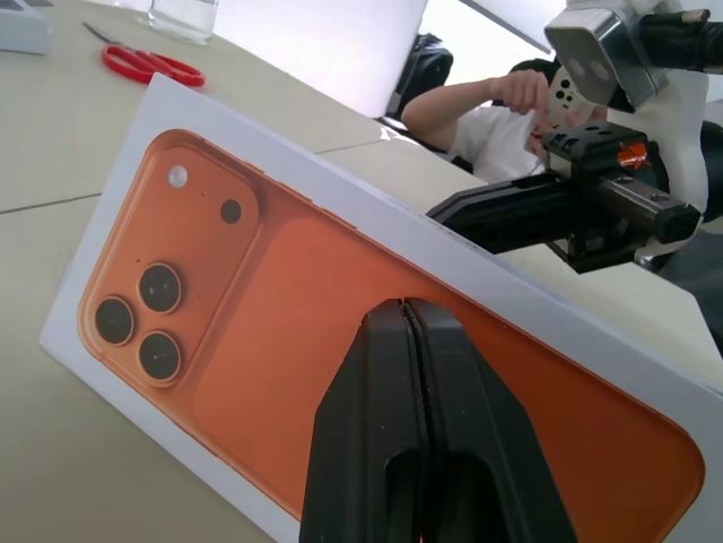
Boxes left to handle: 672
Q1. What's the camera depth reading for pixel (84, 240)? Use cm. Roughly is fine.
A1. 14 centimeters

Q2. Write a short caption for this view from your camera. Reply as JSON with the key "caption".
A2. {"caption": "A black gripper over a white box with an orange phone pictured on it, with another robot arm and a person in the background"}

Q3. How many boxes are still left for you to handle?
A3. There are 672 boxes left to handle.

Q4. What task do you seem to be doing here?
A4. You seem to be handling a phone box on a table, alongside another robot arm.

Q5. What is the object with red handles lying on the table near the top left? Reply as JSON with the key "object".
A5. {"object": "scissors"}

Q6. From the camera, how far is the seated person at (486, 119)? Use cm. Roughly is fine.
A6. 97 centimeters

